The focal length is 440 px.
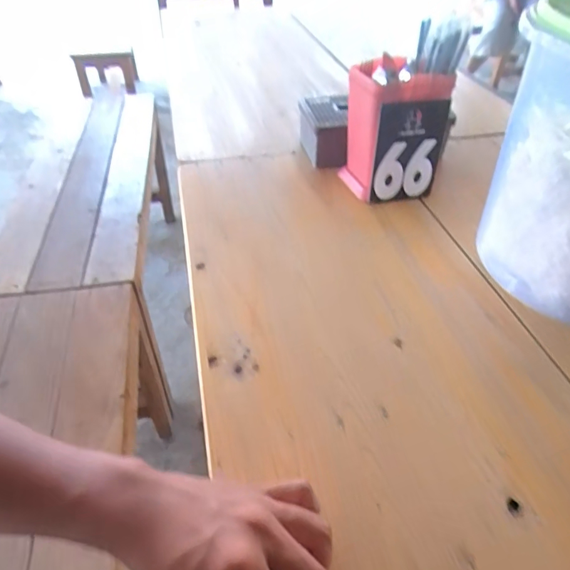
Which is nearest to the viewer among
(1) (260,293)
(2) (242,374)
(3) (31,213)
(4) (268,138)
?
(2) (242,374)

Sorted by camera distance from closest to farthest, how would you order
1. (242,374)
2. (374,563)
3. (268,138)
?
(374,563), (242,374), (268,138)

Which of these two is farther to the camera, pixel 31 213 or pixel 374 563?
pixel 31 213

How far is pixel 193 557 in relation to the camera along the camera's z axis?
0.260 m

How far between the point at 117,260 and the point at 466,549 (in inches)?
30.50

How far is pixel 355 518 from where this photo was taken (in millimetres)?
329

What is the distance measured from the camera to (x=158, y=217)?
5.990 ft

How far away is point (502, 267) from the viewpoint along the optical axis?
506 mm

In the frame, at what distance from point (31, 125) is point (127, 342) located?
203.9 centimetres

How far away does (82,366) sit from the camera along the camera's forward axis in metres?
0.733

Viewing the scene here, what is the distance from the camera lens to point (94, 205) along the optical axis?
1.020 m

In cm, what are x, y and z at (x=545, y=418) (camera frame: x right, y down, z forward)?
(24.0, 12.3, 40.6)

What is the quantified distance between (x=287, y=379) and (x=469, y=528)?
0.616 ft

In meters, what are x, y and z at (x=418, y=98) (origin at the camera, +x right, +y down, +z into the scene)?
(0.166, -0.231, 0.547)

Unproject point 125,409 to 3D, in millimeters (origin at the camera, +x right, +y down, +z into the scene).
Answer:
(-250, 195, 692)

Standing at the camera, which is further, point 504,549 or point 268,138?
point 268,138

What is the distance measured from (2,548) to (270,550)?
459 millimetres

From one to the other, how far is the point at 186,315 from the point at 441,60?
1152 millimetres

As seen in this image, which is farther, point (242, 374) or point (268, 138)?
point (268, 138)

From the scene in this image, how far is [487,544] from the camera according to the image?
32.0 centimetres

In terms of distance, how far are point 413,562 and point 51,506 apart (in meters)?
0.252

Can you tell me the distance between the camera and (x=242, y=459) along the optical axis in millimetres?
362

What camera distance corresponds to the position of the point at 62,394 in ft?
2.324
